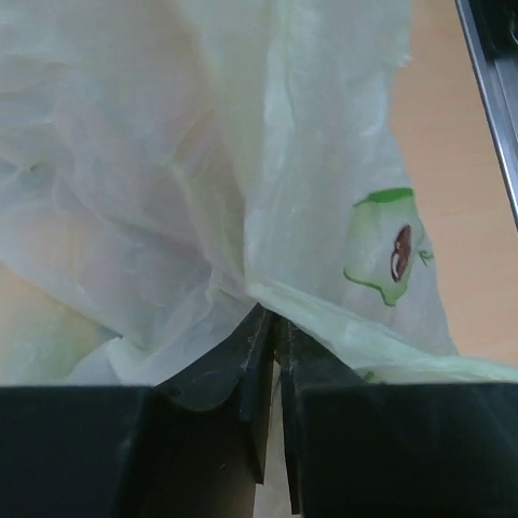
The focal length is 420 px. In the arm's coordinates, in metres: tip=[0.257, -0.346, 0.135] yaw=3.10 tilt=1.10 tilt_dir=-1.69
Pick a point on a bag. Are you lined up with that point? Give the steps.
Bag: pixel (162, 162)
Spot straight below the gripper: (258, 329)
Error right in the picture ~ -0.052 m
Error up in the picture ~ 0.081 m
Picture right, in the arm's axes = (cos(yaw), sin(yaw)) = (cos(3.10), sin(3.10)) = (-0.999, 0.042)
Picture up, in the arm's axes = (-sin(yaw), cos(yaw)) = (-0.042, -0.999)
Move = error right * picture right + error up * picture up = -0.052 * (-0.999, 0.042) + 0.081 * (-0.042, -0.999) = (0.049, -0.083) m
Goal = tip + move = (0.257, -0.346) + (0.049, -0.083) = (0.306, -0.429) m
Distance to move = sqrt(0.049**2 + (-0.083)**2) = 0.096 m
Lined up (within 0.02 m)? 0.096 >= 0.02, so no
